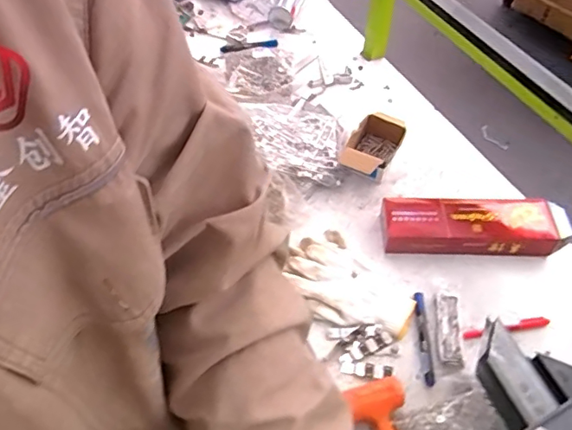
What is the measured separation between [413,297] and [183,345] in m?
0.577

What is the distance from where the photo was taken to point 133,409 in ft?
1.045

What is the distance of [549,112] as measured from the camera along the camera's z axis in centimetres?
79.7

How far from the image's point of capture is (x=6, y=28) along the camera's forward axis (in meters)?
0.179

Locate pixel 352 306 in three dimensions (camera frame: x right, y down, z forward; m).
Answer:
(0.104, 0.143, 0.810)

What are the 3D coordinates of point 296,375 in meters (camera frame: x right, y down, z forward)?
(0.006, 0.099, 0.321)

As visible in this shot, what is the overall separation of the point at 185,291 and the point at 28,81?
150mm

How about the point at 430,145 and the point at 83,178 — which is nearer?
the point at 83,178

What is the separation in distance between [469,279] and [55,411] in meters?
0.738

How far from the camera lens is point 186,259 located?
29.6 centimetres

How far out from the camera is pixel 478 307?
2.713 ft

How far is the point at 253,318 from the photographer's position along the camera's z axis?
1.029ft

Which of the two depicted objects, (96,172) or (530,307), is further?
(530,307)

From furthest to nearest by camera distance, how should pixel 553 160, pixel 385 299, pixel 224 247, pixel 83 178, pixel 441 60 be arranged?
1. pixel 441 60
2. pixel 553 160
3. pixel 385 299
4. pixel 224 247
5. pixel 83 178

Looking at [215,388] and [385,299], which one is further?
[385,299]

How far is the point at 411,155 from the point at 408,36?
1239mm

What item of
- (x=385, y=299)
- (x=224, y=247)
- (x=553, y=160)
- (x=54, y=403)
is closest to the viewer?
(x=54, y=403)

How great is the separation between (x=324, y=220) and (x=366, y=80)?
1.388 feet

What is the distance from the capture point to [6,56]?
0.588 feet

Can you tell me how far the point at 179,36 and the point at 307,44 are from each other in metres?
1.092

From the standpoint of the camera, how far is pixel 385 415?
69.7 cm

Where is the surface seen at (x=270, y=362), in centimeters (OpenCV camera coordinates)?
(-1.0, 8.9, 31.7)

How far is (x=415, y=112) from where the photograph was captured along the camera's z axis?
1.120m
